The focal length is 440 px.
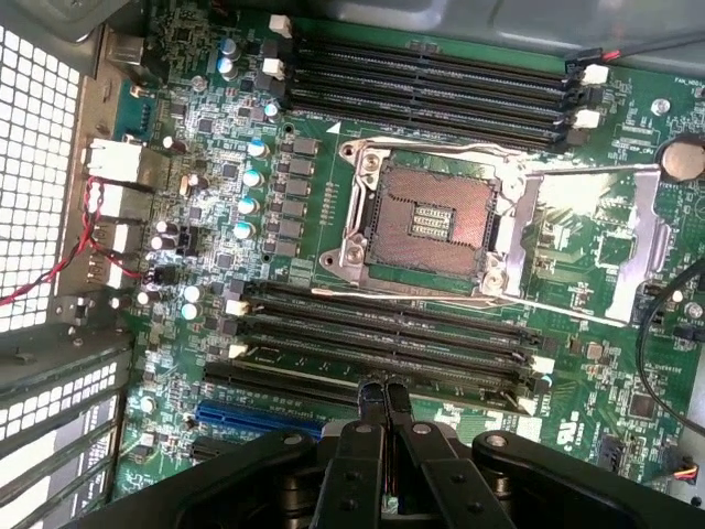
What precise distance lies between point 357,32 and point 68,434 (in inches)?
9.14

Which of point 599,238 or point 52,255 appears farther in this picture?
point 599,238

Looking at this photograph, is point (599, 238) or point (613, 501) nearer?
point (613, 501)

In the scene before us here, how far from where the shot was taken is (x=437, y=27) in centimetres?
20.8

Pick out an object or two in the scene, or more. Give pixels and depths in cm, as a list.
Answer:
- green motherboard [220, 165]: 22.2 cm

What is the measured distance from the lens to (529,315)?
21.6 centimetres

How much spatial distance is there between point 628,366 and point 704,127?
12.1cm

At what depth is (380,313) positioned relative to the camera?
8.56 inches

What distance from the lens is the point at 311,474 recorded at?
0.098 metres

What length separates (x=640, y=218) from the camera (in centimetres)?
15.8

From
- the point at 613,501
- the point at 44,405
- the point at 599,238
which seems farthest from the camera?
the point at 599,238

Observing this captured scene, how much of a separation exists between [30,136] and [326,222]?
0.127 meters

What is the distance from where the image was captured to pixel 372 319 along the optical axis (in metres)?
0.219

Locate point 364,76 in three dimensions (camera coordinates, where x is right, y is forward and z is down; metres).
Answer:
(0.006, 0.214, -0.095)

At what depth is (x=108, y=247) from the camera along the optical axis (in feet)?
0.695

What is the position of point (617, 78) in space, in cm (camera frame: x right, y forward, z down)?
(12.9, 20.9, -9.3)

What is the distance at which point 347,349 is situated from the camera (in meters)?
0.219
